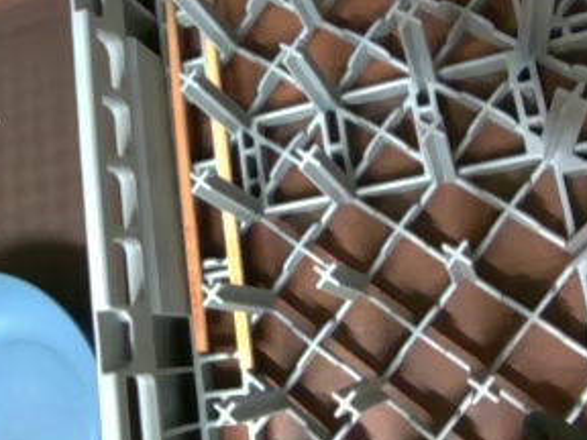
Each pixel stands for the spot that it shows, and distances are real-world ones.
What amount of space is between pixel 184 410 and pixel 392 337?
4.73 inches

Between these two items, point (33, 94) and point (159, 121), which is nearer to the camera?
point (159, 121)

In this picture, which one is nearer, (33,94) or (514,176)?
(514,176)

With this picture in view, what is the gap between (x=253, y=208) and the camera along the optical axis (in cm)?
36.8

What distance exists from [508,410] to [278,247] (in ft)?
0.470

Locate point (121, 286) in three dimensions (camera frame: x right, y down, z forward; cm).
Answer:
(-8.6, 3.3, 32.0)

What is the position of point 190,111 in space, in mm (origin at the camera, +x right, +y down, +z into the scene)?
(-64, -67, 404)

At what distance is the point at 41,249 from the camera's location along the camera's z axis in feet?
1.416

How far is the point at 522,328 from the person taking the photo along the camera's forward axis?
334mm

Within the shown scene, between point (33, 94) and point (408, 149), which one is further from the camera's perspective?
point (33, 94)

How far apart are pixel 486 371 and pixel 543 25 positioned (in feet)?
0.544

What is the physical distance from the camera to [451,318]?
1.154 feet

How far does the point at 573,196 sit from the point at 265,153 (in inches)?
6.28

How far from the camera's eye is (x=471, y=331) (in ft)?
1.142

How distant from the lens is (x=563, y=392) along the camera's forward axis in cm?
33.0

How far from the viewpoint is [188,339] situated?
37.7 cm

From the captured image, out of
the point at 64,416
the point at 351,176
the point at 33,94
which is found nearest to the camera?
the point at 351,176

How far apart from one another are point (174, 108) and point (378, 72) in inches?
4.74

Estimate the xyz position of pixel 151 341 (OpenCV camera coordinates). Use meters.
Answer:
(-0.073, 0.062, 0.334)

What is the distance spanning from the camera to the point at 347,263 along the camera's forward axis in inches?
14.65

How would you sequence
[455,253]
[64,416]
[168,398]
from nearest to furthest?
[455,253] < [168,398] < [64,416]

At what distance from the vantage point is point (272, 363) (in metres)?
0.374

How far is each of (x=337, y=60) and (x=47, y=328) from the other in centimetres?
24.4
